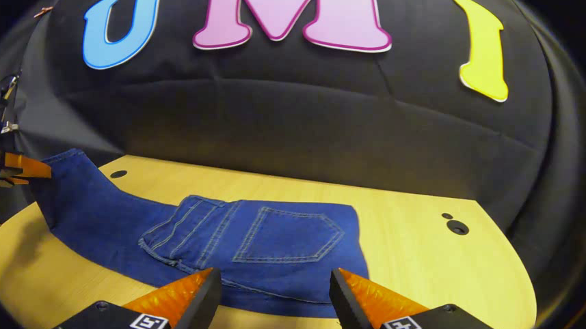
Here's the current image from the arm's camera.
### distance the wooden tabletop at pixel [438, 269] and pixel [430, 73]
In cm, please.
37.7 centimeters

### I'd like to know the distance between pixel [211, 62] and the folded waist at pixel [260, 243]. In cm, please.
37.8 centimeters

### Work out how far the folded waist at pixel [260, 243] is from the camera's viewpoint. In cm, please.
27.7 centimeters

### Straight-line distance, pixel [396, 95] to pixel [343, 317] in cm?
39.3 centimeters

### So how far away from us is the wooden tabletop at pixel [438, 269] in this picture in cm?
24.5 centimeters

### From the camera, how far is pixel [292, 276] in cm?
22.2 centimeters

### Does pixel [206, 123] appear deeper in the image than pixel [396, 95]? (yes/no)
yes

